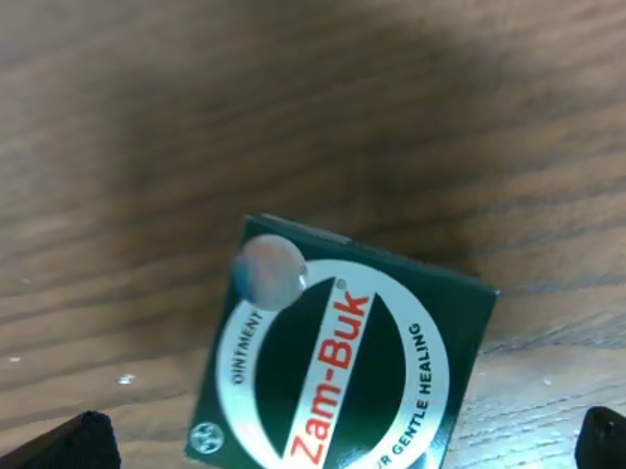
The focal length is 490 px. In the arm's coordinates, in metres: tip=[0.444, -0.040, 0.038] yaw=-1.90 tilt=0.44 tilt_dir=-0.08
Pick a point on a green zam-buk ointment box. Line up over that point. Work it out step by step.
Green zam-buk ointment box: pixel (339, 385)
Spot straight below the gripper: (341, 404)
Error right in the image ~ -0.001 m
Error up in the image ~ 0.005 m
Image right, in the arm's axes = (cos(yaw), sin(yaw)) = (cos(-1.90), sin(-1.90)) = (-0.323, -0.946)
Image up, in the arm's axes = (-sin(yaw), cos(yaw)) = (0.946, -0.323)
Move = error right * image right + error up * image up = -0.001 * (-0.323, -0.946) + 0.005 * (0.946, -0.323) = (0.005, -0.001) m
Target = tip + move = (0.444, -0.040) + (0.005, -0.001) = (0.449, -0.041) m
Length of the move = sqrt(0.005**2 + (-0.001)**2) = 0.005 m
Lined up before moving (within 0.02 m)? 0.005 < 0.02, so yes
